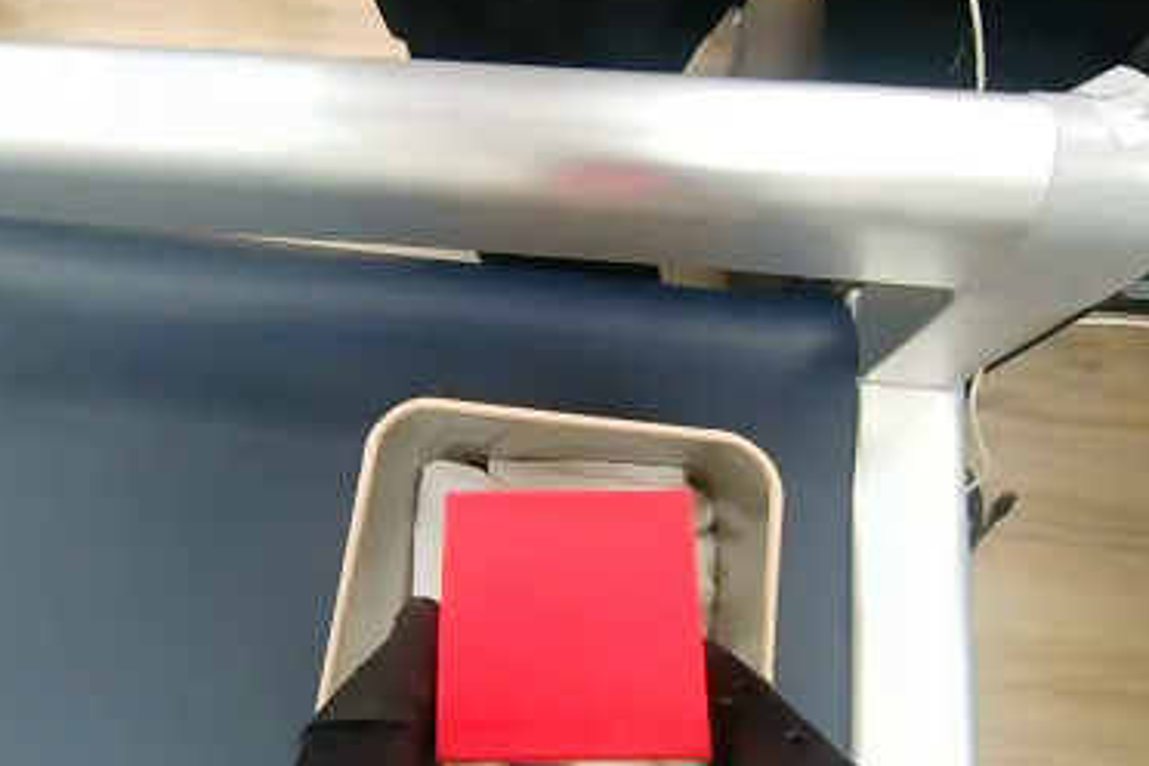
Say the depth of the silver metal rail at (375,155).
13.9 centimeters
Hey, how wide's the red cube at (566,619)?
3.8 centimeters
